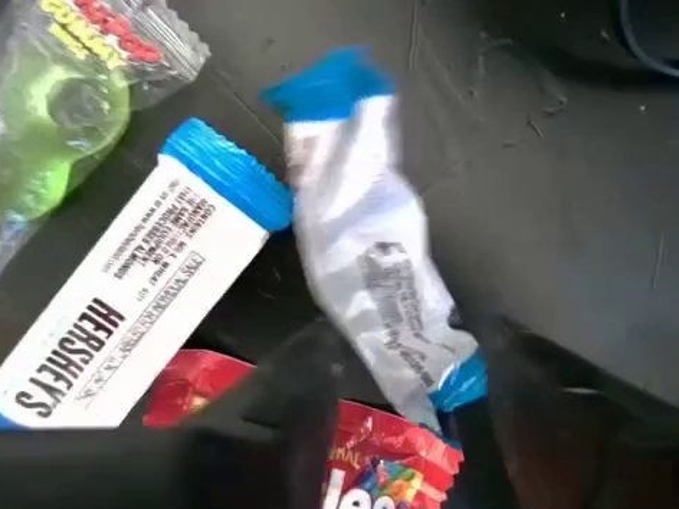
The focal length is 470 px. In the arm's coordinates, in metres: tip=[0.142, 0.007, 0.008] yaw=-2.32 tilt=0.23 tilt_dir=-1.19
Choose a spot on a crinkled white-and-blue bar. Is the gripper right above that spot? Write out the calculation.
Crinkled white-and-blue bar: at (373, 294)
Where the gripper would land: (416, 335)
Gap right in the picture ≈ -0.011 m
Gap up in the picture ≈ 0.012 m
Picture right, in the arm's axes = (cos(yaw), sin(yaw)) = (cos(-2.32), sin(-2.32)) = (-0.681, -0.732)
Picture up, in the arm's axes = (-sin(yaw), cos(yaw)) = (0.732, -0.681)
Move = gap right · picture right + gap up · picture up = -0.011 · (-0.681, -0.732) + 0.012 · (0.732, -0.681) = (0.016, 0.000) m
Goal = tip + move = (0.142, 0.007) + (0.016, 0.000) = (0.158, 0.007) m
Distance to move = √(0.016² + 0.000²) = 0.016 m
Lined up (within 0.02 m)? 0.016 < 0.02, so yes
